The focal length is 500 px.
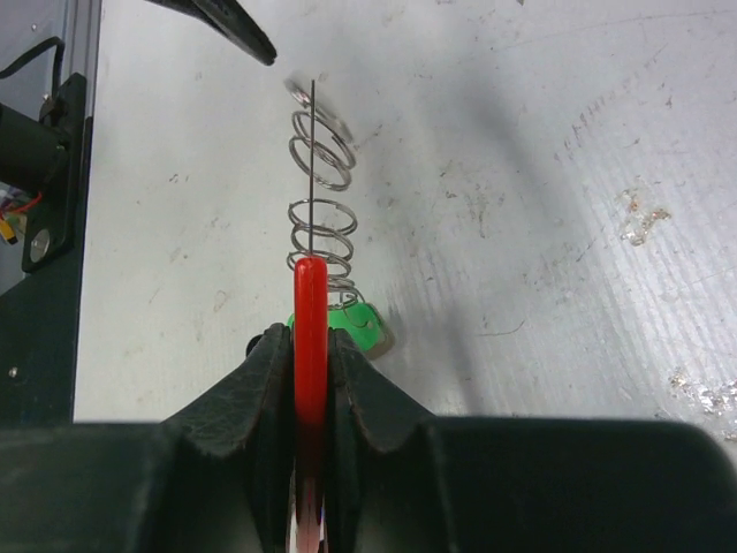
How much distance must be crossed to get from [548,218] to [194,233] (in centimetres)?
21.2

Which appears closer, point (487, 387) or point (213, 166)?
point (487, 387)

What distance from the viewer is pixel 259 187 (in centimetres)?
29.1

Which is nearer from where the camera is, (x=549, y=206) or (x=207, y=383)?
(x=549, y=206)

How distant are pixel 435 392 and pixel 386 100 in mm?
149

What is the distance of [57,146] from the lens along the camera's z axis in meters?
0.411

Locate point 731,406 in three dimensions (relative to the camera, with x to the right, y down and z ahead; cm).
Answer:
(10.7, 3.8, 15.7)

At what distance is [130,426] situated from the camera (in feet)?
0.105

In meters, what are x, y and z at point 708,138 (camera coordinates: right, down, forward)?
(0.115, -0.047, 0.181)

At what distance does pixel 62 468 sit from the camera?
0.097ft

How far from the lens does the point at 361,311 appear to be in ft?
0.718

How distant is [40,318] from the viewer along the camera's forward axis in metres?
0.380

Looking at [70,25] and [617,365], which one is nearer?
[617,365]

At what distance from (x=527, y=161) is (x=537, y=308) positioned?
0.202 ft

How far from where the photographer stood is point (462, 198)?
0.728 ft

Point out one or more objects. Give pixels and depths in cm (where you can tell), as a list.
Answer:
- black mount [42,161]: 40.2 cm
- red band [310,302]

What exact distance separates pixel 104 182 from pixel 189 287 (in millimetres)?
166

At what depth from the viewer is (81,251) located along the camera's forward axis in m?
0.379
